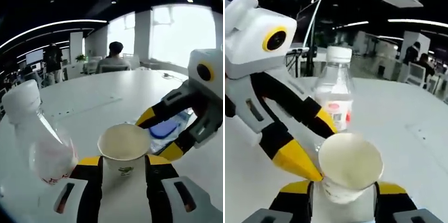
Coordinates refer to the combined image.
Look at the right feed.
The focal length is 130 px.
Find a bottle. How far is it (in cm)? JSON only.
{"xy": [334, 94], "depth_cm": 16.0}
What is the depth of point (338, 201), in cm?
14.4
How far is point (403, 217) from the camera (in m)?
0.05
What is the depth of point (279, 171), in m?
0.18
